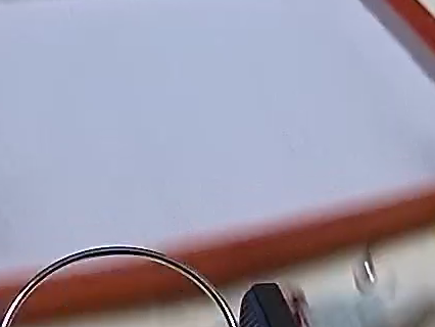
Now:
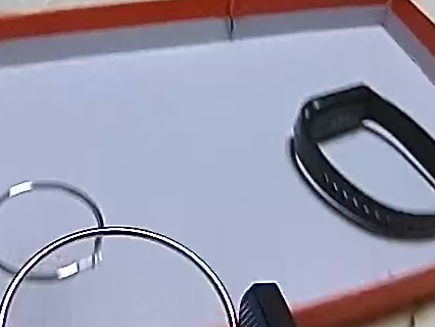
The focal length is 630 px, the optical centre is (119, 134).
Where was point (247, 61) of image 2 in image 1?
[201, 5]
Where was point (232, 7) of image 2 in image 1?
out of view
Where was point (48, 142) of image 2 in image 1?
out of view
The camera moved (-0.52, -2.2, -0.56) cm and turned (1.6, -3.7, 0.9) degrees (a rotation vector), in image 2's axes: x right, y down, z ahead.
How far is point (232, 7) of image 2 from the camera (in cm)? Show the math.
Match in image 1: out of view, so can't triangulate
Depth ≈ 34.5 cm
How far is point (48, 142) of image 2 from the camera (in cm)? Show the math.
Match in image 1: out of view, so can't triangulate
Depth ≈ 29.1 cm
